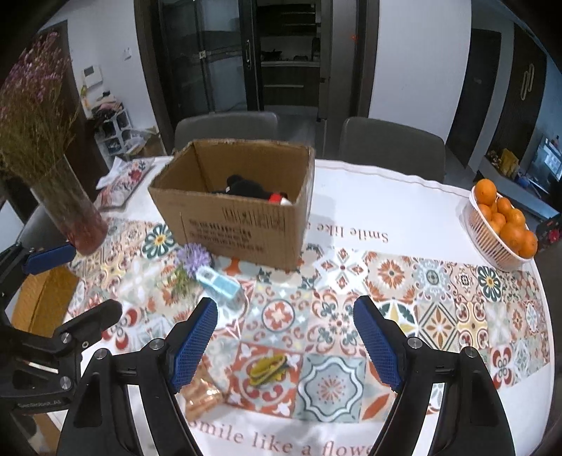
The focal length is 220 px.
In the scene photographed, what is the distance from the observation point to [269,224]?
26.6 centimetres

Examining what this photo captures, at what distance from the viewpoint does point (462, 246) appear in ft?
1.227

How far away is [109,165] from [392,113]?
2325 mm

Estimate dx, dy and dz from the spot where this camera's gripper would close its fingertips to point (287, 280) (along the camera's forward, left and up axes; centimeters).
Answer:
(21.7, -0.5, -2.7)

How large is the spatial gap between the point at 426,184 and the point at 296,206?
1.617ft

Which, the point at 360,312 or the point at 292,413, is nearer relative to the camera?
the point at 360,312

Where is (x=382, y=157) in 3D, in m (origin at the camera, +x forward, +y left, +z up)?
(0.568, -0.296, 0.253)

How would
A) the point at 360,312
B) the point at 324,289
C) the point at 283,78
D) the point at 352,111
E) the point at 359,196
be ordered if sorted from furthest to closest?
the point at 283,78, the point at 352,111, the point at 359,196, the point at 324,289, the point at 360,312

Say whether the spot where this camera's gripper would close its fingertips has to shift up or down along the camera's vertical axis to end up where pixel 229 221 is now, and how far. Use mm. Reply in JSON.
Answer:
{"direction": "up", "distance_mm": 64}

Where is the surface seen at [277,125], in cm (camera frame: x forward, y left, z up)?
(55.1, 2.0, 32.9)

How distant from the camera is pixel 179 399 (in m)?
0.223

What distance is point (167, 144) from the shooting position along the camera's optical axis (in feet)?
4.939

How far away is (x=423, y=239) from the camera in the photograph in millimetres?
391

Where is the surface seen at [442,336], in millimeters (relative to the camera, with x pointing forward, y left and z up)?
(264, -264, -159)

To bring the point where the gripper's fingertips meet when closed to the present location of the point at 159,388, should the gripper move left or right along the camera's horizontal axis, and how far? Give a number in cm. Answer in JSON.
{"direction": "left", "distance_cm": 4.3}

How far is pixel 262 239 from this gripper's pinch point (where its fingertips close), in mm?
174

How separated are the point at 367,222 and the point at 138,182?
0.662 meters

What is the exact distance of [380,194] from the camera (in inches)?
18.74

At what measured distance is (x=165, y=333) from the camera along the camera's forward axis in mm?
289

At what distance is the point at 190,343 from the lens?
8.0 cm

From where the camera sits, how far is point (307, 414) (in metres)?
0.218

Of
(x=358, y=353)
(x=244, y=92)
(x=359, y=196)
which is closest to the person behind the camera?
(x=358, y=353)

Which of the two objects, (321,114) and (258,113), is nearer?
(258,113)

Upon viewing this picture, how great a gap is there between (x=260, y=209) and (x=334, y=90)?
4.748 feet

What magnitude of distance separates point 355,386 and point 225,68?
1.801 meters

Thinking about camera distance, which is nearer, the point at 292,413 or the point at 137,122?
the point at 292,413

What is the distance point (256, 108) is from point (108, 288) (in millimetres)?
1407
